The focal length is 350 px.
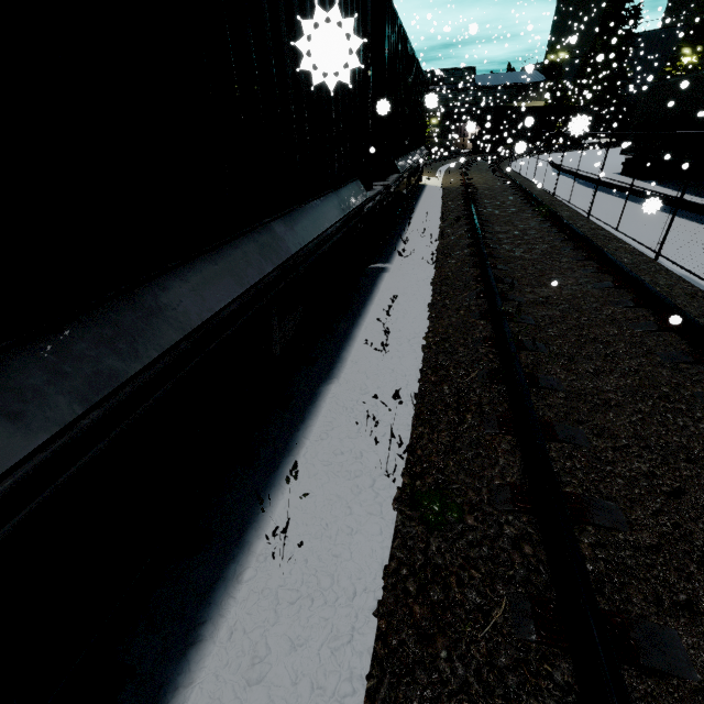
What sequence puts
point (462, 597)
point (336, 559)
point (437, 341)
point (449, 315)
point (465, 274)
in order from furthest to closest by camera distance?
point (465, 274) > point (449, 315) > point (437, 341) > point (336, 559) > point (462, 597)

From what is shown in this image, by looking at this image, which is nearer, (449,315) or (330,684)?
(330,684)

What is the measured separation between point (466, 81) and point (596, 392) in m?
65.5

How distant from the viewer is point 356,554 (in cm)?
222

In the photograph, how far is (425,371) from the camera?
3.92 metres

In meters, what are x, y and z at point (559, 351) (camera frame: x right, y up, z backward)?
(2.37, 0.01, -4.02)

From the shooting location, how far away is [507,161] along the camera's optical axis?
29.7 m

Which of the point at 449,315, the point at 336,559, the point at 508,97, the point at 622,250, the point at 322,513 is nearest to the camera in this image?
the point at 336,559

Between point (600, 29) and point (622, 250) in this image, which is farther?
point (600, 29)

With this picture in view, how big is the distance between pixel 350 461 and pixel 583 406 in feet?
7.23

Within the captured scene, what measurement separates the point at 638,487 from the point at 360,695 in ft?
7.36

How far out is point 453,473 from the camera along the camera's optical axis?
267 cm

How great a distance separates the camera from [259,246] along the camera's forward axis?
2.24 m

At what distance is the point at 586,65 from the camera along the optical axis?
47.8 meters

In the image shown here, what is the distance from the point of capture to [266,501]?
8.02ft

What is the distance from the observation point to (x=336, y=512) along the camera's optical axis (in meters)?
2.44

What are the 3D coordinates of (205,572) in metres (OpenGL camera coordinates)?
(-0.85, -1.28, -2.04)

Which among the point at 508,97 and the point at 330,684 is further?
the point at 508,97

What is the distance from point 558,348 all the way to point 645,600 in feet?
8.92

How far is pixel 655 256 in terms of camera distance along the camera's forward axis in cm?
700

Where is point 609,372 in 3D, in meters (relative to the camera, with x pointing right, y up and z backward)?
(2.68, -0.21, -3.65)

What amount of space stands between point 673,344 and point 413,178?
30.7 feet

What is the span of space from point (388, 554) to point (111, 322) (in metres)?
2.01
